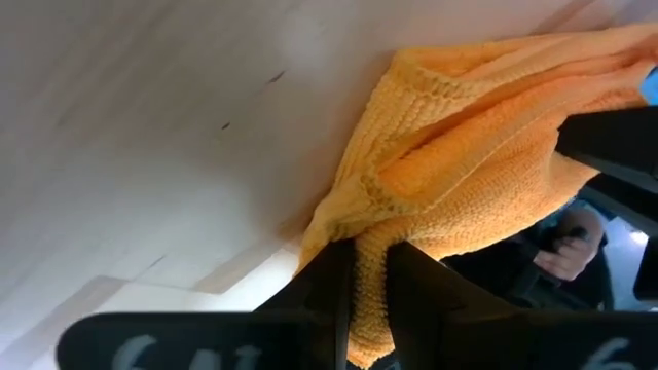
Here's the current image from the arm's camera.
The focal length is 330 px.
Operator: Is the spot at pixel (578, 124) farther from the camera than the spot at pixel (406, 83), or is it the other way around? Reply in plain English.
Robot: Of the spot at pixel (578, 124) and the spot at pixel (406, 83), the one farther from the camera is the spot at pixel (578, 124).
Operator: What's the spatial distance between the spot at pixel (578, 124) and the spot at pixel (189, 276)? Reply in plain English.
Robot: The Euclidean distance from the spot at pixel (578, 124) to the spot at pixel (189, 276) measures 15.6 centimeters.
Operator: How far into the scene is the spot at pixel (124, 326), counting from the camera? Reply in plain English.
Robot: In this image, the depth of the spot at pixel (124, 326) is roughly 3.5 centimeters.
Operator: Work out which of the spot at pixel (596, 82) and the spot at pixel (189, 276) is closer to the camera. Reply in plain English.
Robot: Between the spot at pixel (596, 82) and the spot at pixel (189, 276), the one closer to the camera is the spot at pixel (189, 276).
